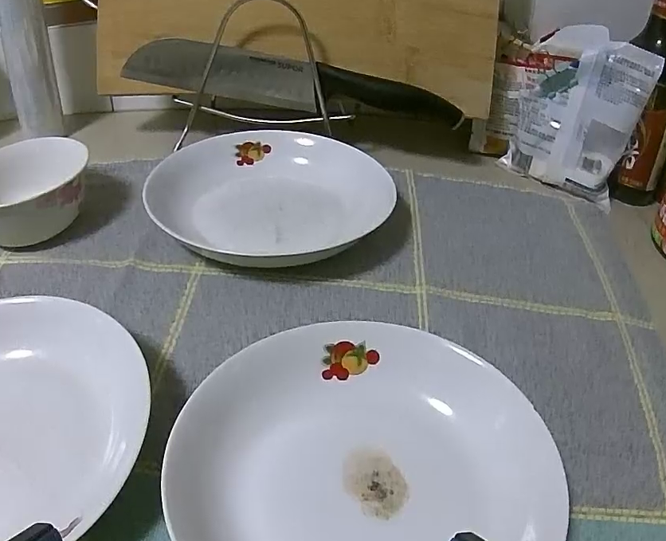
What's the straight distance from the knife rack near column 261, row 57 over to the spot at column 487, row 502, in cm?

39

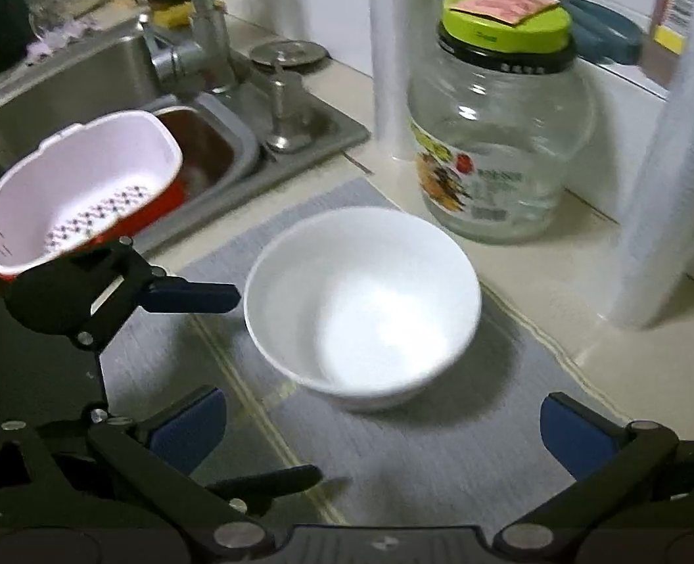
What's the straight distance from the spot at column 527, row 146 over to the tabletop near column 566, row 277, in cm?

9

